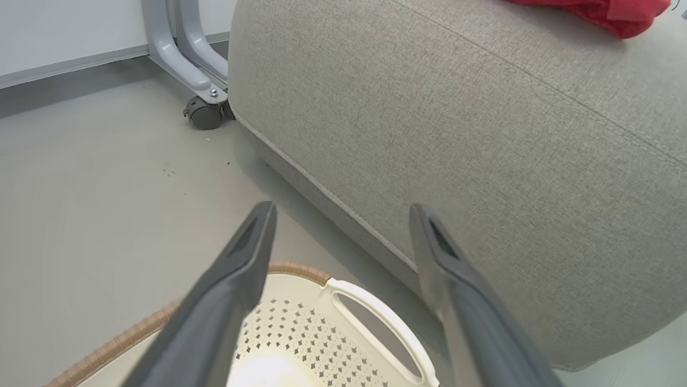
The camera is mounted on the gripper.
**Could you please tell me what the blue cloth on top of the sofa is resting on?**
The cloth is red, not blue; it's on grey upholstery

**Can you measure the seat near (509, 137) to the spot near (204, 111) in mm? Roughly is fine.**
505 mm

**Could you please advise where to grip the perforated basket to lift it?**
By its looped handle

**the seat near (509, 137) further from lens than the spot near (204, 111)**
no

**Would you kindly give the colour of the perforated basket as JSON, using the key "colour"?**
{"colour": "cream"}

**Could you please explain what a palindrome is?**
A palindrome is a word or phrase that reads the same forwards and backwards.

